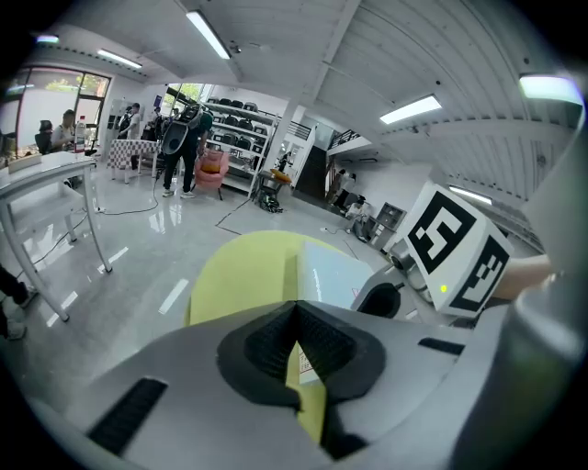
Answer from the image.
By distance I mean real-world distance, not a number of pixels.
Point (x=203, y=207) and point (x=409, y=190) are 4.7m apart.
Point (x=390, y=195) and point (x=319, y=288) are 4.7m apart.
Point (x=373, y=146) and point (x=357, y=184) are 2.1m apart.
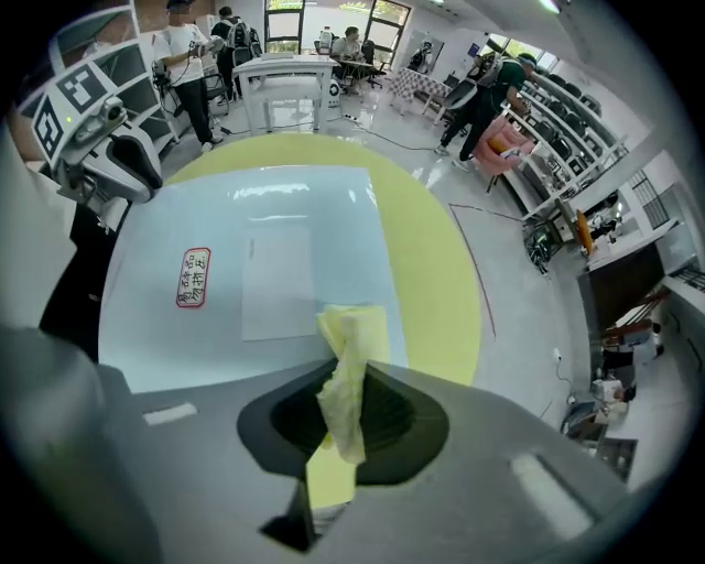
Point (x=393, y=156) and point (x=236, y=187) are 1.9m apart.
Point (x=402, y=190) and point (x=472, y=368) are 0.3m apart.
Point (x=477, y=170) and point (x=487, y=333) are 2.3m apart.
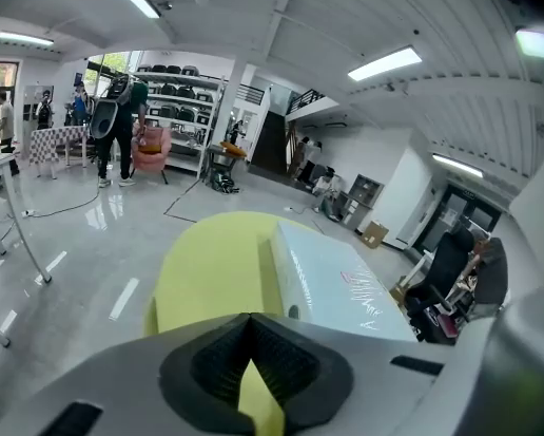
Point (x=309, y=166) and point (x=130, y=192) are 5.2m apart.
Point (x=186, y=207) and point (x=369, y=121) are 4.6m apart.
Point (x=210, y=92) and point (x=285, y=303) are 3.7m apart.
